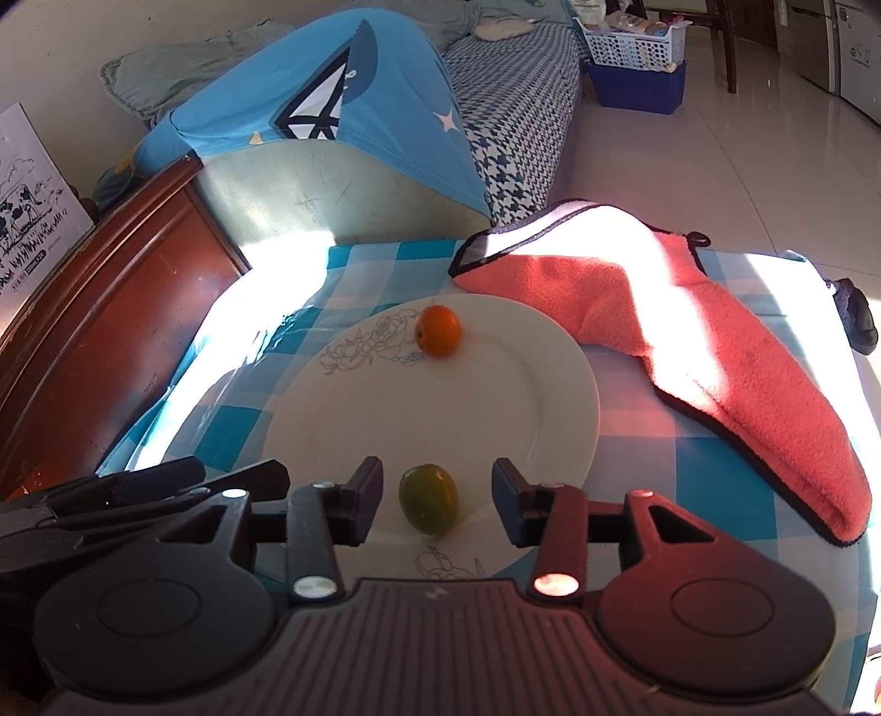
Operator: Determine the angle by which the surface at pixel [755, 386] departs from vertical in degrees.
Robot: 70 degrees
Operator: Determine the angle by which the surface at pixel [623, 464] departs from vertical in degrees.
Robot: 90 degrees
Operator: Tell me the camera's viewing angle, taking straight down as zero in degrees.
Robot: 45 degrees
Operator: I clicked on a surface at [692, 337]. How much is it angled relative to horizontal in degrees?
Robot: 47 degrees
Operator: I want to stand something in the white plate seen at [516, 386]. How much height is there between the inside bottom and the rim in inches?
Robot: 0.5 inches
